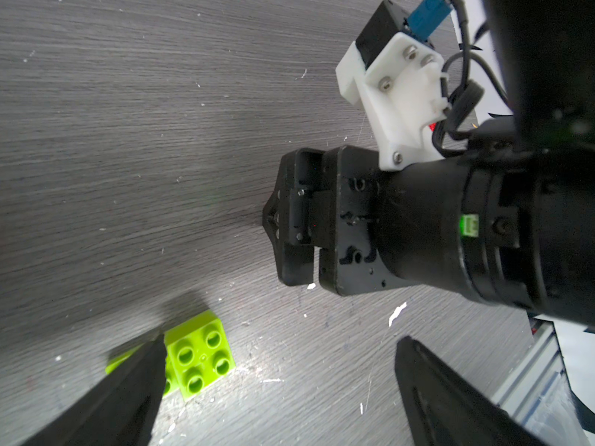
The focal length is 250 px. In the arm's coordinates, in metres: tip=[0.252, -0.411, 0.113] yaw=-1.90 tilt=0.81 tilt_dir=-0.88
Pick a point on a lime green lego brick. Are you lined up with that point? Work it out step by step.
Lime green lego brick: pixel (200, 357)
Going straight down, the gripper lands at: (223, 324)
Offset right in the image ≈ -0.013 m
Offset up in the image ≈ -0.016 m
Image right, in the arm's axes = (cos(yaw), sin(yaw)) = (cos(-1.90), sin(-1.90)) = (-0.323, -0.946)
Image up, in the arm's axes = (-sin(yaw), cos(yaw)) = (0.946, -0.323)
Move = offset right × image right + offset up × image up = -0.013 × (-0.323, -0.946) + (-0.016) × (0.946, -0.323) = (-0.011, 0.017) m
Goal = tip + move = (0.252, -0.411) + (-0.011, 0.017) = (0.241, -0.394) m
Length of the move = √((-0.011)² + 0.017²) = 0.02025 m
Lined up (within 0.02 m)? 0.02025 ≥ 0.02, so no
